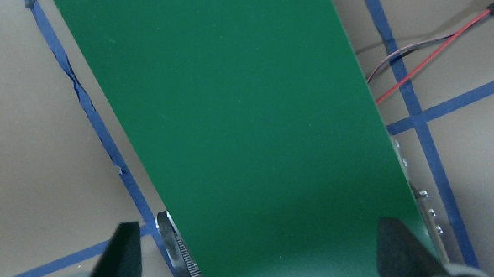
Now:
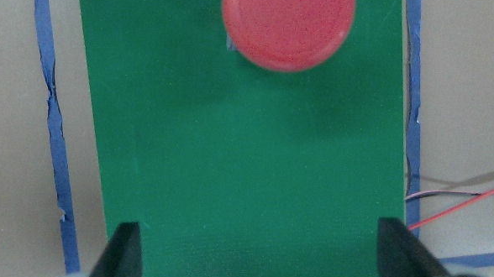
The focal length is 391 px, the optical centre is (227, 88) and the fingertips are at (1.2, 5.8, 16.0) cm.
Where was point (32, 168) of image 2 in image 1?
[83, 142]
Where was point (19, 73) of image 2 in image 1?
[46, 74]
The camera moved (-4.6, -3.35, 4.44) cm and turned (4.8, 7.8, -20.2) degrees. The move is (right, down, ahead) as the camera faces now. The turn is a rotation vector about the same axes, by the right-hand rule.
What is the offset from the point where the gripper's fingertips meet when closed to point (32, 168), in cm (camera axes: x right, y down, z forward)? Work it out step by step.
Match in image 1: (83, 142)
Lens distortion: small
Corrected for the turn = (83, 142) rotated by (-4.8, -7.8, 20.2) degrees = (1, 113)
Disparity in y = 113 - 168 = -55 px
Pixels from centre = 113 - 88 = 25 px
Depth = (focal length · move down - pixels from centre · move ahead) / disparity = (391 · (-3.35) - 25 · 4.44) / (-55) = (-1309.85 - 111) / (-55) = -1420.85 / (-55) = 25.8 cm
Right of the camera = (x - centre x) · depth / focal length = (32 - 227) · 25.8 / 391 = -12.9 cm
Down from the camera = (y - centre y) · depth / focal length = (168 - 88) · 25.8 / 391 = 5.3 cm
Offset = (right, down, depth) - fingertips = (-12.9, 5.3, 25.8) - (1.2, 5.8, 16.0) = (-14.1, -0.5, 9.8) cm
Would the fingertips close on that exact spot? no
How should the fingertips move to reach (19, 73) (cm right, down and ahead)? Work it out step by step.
Match in image 1: (46, 74)
Lens distortion: small
Corrected for the turn = (46, 74) rotated by (-4.8, -7.8, 20.2) degrees = (-9, 31)
Disparity in y = 31 - 73 = -42 px
Pixels from centre = 31 - 88 = -57 px
Depth = (focal length · move down - pixels from centre · move ahead) / disparity = (391 · (-3.35) - (-57) · 4.44) / (-42) = (-1309.85 - (-253.08)) / (-42) = -1056.77 / (-42) = 25.2 cm
Right of the camera = (x - centre x) · depth / focal length = (19 - 227) · 25.2 / 391 = -13.4 cm
Down from the camera = (y - centre y) · depth / focal length = (73 - 88) · 25.2 / 391 = -1.0 cm
Offset = (right, down, depth) - fingertips = (-13.4, -1.0, 25.2) - (1.2, 5.8, 16.0) = (-14.6, -6.8, 9.2) cm
Would the fingertips close on that exact spot? no
